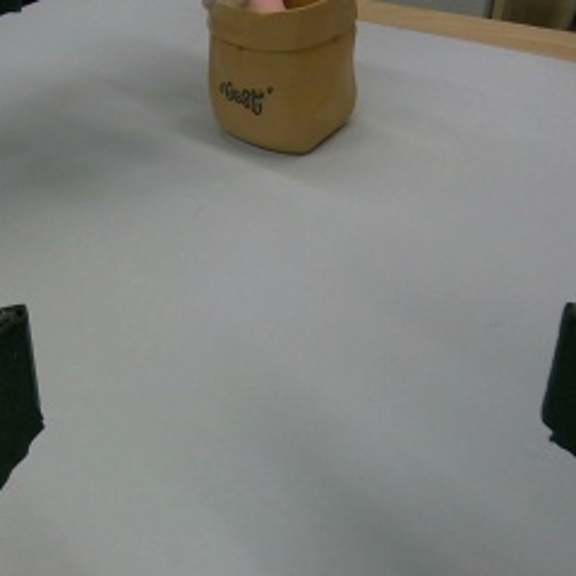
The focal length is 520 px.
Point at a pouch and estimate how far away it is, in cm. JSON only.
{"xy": [282, 73], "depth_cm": 25.8}
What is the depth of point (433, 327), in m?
0.195
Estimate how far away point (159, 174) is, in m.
0.295
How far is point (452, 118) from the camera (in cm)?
29.7
